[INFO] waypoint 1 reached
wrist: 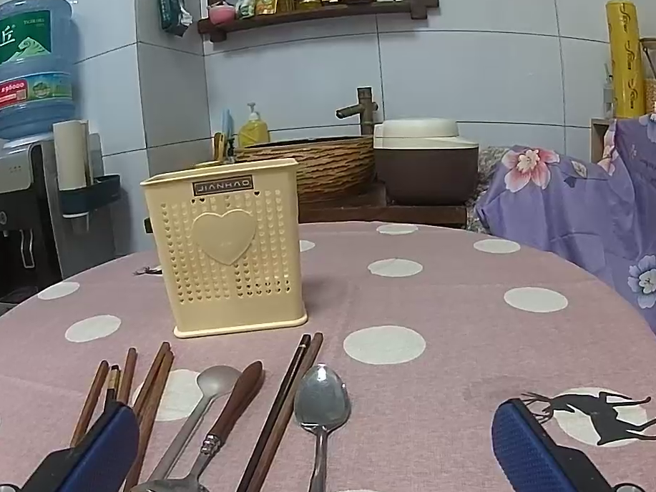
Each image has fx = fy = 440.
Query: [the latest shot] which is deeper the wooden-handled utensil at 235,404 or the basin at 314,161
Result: the basin
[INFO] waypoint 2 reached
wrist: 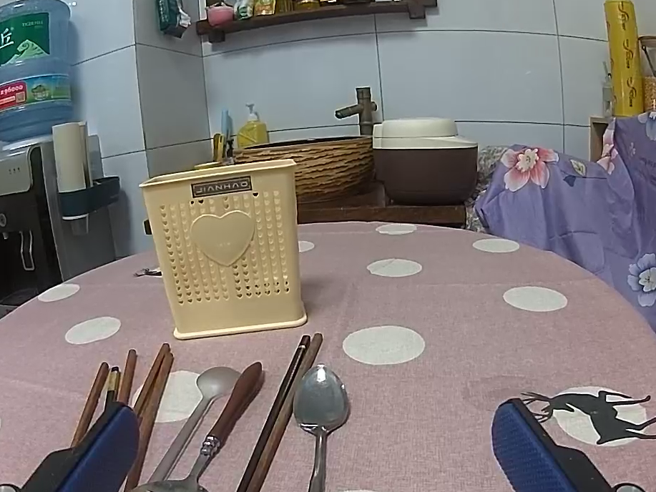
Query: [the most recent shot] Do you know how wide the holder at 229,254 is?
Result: 129 millimeters
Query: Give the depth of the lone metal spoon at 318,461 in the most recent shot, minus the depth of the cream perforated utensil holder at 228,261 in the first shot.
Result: -151 millimeters
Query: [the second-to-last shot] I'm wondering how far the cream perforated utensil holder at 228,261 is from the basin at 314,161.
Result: 641 millimeters
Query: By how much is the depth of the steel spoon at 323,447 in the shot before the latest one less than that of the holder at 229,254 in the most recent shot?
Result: 137 millimeters
